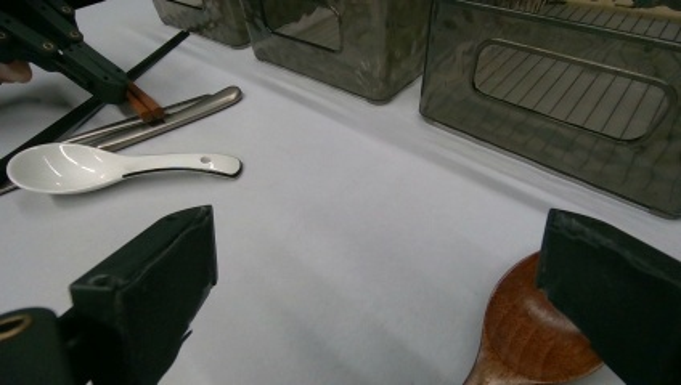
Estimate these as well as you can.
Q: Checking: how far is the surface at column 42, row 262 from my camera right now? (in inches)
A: 7.2 in
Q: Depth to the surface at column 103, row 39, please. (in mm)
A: 386 mm
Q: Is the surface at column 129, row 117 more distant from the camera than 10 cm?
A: yes
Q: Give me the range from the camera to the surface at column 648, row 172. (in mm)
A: 161 mm
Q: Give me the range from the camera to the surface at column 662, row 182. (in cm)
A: 16.0 cm
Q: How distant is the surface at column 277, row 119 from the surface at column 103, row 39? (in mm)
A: 285 mm
